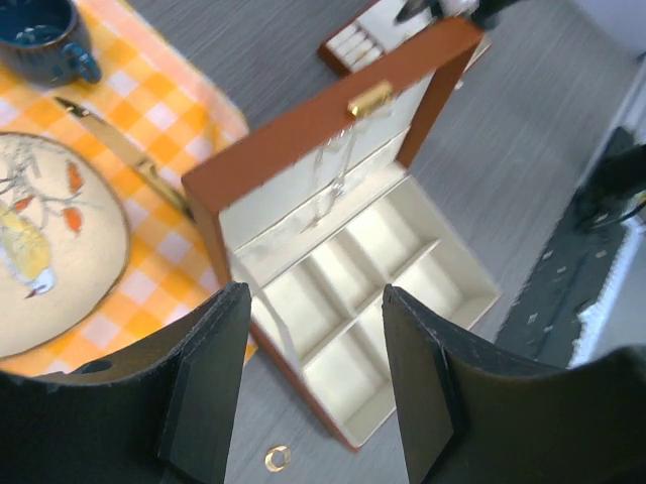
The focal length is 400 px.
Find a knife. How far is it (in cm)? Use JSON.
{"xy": [108, 135], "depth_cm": 40.0}
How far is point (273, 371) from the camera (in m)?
0.40
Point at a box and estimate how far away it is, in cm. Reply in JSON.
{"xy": [313, 216], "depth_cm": 36.7}
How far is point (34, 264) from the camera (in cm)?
35.1
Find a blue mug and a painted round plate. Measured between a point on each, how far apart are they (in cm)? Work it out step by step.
Blue mug: pixel (45, 44), depth ≈ 34.5 cm
Painted round plate: pixel (64, 224), depth ≈ 36.5 cm
Difference across the image ≈ 15.7 cm
Depth difference = 36.5 - 34.5 = 2.0 cm
Total distance = √(difference across the image² + depth difference²) = √(15.7² + 2.0²) = 15.8 cm
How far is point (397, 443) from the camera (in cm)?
42.1
